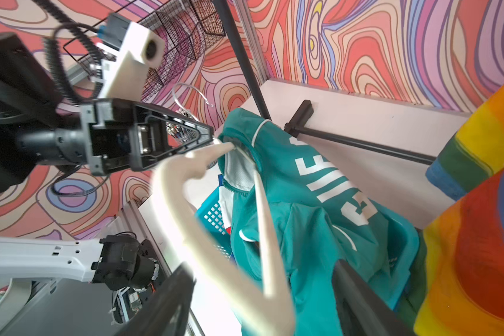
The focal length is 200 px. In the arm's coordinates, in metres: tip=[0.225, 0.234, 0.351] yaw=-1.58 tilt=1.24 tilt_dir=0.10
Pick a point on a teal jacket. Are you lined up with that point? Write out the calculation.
Teal jacket: at (310, 197)
Where the gripper would land, going straight down: (310, 321)
Error right in the image ≈ 0.023 m
Error up in the image ≈ 0.137 m
Image right, in the arm's axes = (cos(yaw), sin(yaw)) = (cos(-1.58), sin(-1.58)) = (-0.009, -1.000)
Image up, in the arm's axes = (-sin(yaw), cos(yaw)) = (1.000, -0.009)
Move = error right * image right + error up * image up = 0.023 * (-0.009, -1.000) + 0.137 * (1.000, -0.009) = (0.137, -0.024) m
New position = tip + move = (0.225, 0.234) + (0.137, -0.024) = (0.362, 0.210) m
Length of the move = sqrt(0.137^2 + (-0.024)^2) = 0.139 m
Lined up (within 0.02 m)? 0.139 >= 0.02, so no
